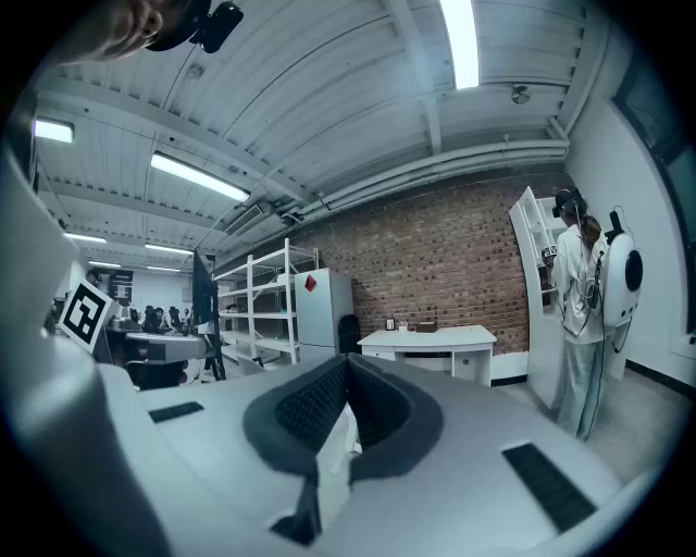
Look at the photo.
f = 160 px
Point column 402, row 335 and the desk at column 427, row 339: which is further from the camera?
Point column 402, row 335

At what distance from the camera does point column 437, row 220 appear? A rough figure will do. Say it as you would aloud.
One hundred seventy-five centimetres

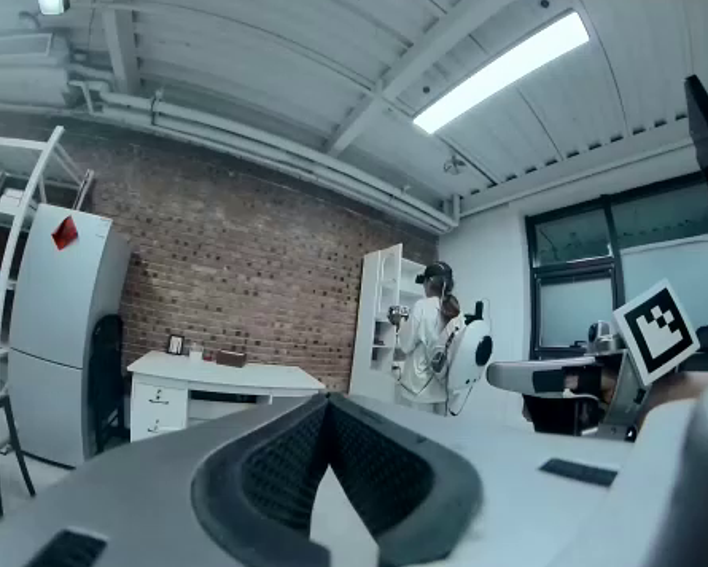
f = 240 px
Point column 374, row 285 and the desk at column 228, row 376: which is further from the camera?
Point column 374, row 285

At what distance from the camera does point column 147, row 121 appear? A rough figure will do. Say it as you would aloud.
One hundred twenty-three centimetres

